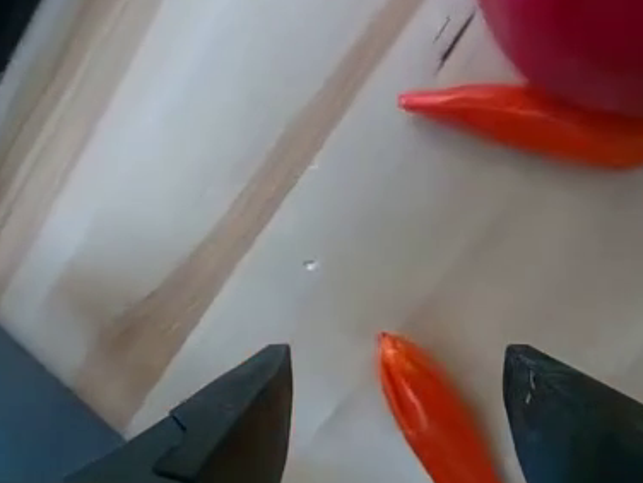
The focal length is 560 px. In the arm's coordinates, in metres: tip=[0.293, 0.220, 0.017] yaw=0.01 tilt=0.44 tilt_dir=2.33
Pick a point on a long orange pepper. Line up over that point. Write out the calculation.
Long orange pepper: pixel (431, 415)
Where the gripper would land: (423, 358)
Offset right in the picture ≈ 0.002 m
Offset up in the picture ≈ -0.012 m
Picture right, in the arm's axes = (cos(yaw), sin(yaw)) = (cos(0.01), sin(0.01)) = (1.000, 0.010)
Picture up, in the arm's axes = (-sin(yaw), cos(yaw)) = (-0.010, 1.000)
Move = offset right × picture right + offset up × picture up = 0.002 × (1.000, 0.010) + (-0.012) × (-0.010, 1.000) = (0.002, -0.012) m
Goal = tip + move = (0.293, 0.220) + (0.002, -0.012) = (0.295, 0.208) m
Distance to move = √(0.002² + (-0.012)²) = 0.012 m
Lined up to begin with (within 0.02 m)? 0.012 < 0.02, so yes
